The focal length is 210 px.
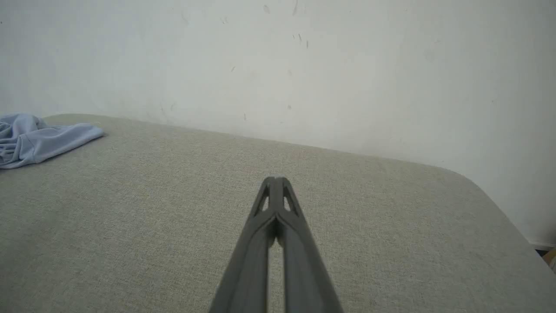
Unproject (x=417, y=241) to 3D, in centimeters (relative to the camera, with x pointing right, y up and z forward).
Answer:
(18.5, -11.4, 27.8)

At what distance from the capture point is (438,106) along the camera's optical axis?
497mm

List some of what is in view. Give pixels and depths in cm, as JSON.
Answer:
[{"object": "garment", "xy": [34, 136], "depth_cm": 34.6}]

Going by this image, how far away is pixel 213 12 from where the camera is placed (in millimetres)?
483

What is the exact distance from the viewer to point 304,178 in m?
0.36

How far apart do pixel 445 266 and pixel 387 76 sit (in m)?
0.39

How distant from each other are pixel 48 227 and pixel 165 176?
146mm

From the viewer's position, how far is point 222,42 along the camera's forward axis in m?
0.52

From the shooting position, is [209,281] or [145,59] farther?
[145,59]

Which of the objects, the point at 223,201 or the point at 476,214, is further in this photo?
the point at 476,214

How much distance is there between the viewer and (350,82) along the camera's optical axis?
19.97 inches

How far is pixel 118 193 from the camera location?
0.30 m

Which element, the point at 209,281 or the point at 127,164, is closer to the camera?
the point at 209,281

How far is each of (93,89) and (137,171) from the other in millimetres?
541

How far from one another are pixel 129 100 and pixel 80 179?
433 millimetres

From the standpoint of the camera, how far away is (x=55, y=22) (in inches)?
22.34

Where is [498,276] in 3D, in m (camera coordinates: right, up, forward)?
(0.274, -0.150, 0.248)

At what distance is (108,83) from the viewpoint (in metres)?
0.65
